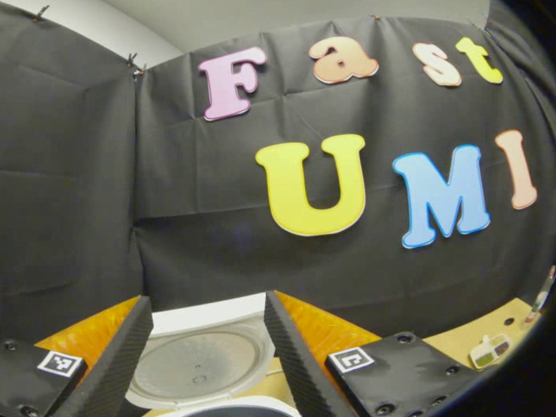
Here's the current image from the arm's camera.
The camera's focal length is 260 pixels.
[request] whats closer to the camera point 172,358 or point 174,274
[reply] point 172,358
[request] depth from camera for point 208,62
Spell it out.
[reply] ninety-four centimetres
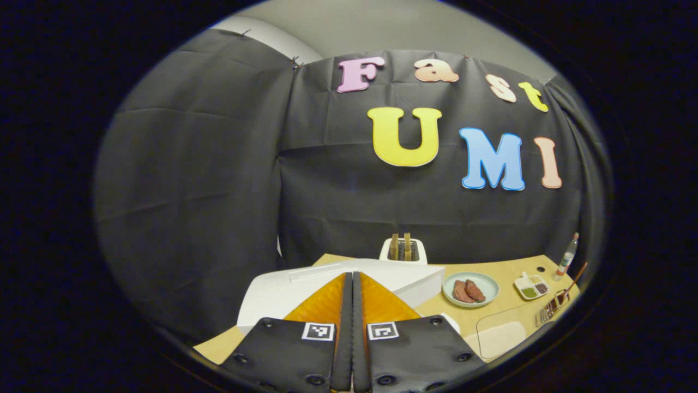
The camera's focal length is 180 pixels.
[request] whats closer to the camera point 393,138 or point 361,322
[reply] point 361,322
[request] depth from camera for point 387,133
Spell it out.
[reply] seventy-four centimetres
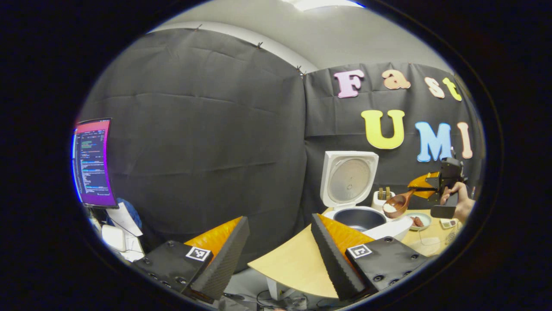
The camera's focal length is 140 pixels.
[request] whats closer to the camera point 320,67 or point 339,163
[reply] point 339,163
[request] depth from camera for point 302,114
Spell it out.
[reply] one hundred twenty-six centimetres
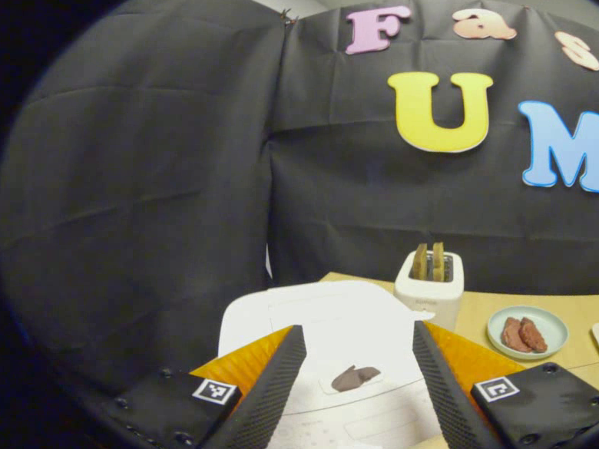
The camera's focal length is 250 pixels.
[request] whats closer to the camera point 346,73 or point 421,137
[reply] point 421,137
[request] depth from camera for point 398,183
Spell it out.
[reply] seventy-three centimetres
